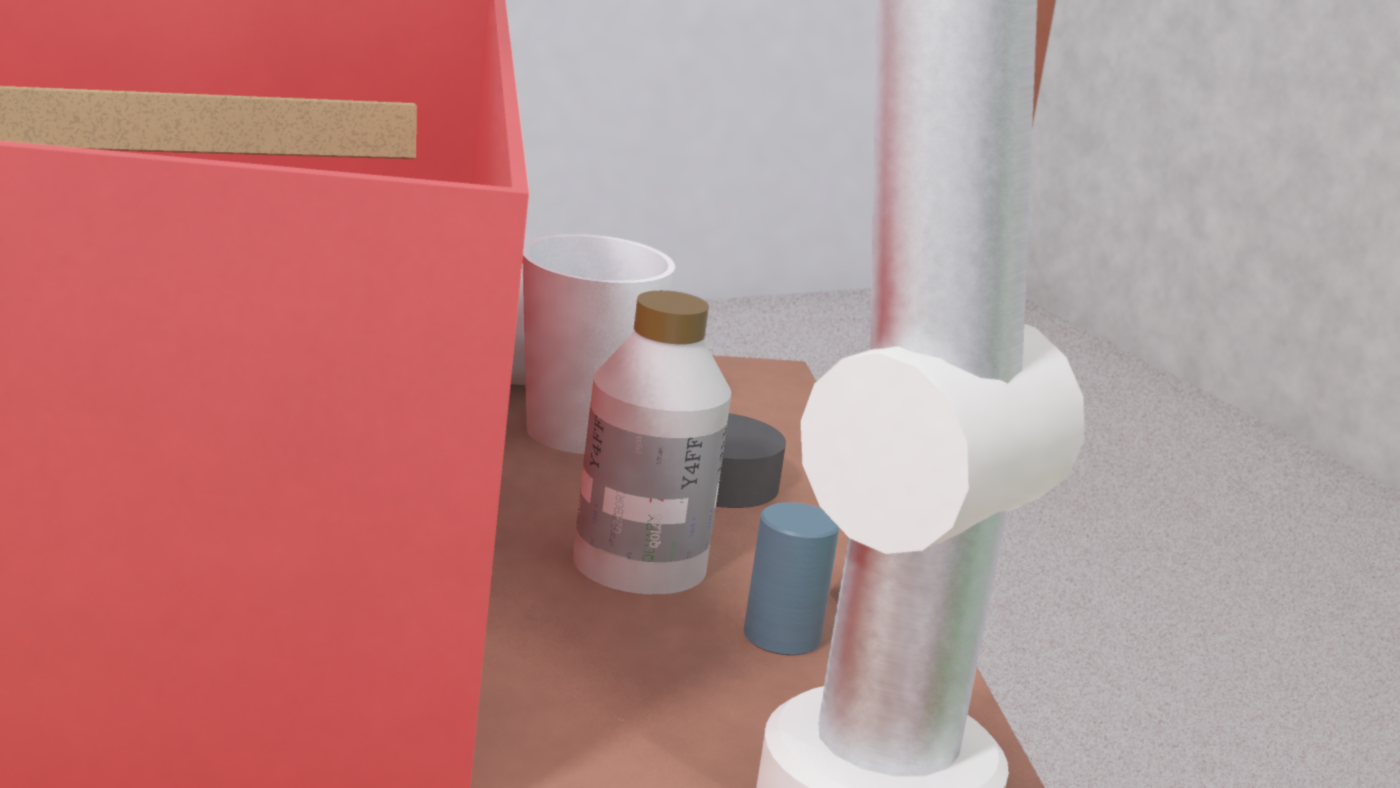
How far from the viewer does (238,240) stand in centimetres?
60.2

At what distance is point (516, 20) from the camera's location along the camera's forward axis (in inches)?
139.01

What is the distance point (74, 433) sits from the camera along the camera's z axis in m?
0.618

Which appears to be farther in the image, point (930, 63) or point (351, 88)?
point (351, 88)

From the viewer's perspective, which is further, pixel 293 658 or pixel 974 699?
pixel 974 699

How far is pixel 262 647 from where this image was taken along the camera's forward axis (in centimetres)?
65.1

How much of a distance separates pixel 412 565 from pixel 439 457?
0.038 m

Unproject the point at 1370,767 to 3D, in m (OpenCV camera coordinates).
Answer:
(0.833, 0.464, 2.552)

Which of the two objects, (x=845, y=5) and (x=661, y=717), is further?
(x=845, y=5)

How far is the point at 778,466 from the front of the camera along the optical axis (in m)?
0.968

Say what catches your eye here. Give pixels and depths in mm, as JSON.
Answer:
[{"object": "bottle", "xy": [653, 452], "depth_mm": 841}, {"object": "cylinder", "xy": [790, 578], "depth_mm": 815}]

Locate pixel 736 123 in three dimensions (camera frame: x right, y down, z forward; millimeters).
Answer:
(68, -506, 3847)

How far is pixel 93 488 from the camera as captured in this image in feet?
2.052

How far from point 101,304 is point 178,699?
5.27 inches

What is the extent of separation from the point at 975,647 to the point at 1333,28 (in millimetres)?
3073

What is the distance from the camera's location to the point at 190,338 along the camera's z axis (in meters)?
0.611

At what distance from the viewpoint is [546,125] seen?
3.638 meters

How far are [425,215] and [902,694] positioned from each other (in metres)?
0.221
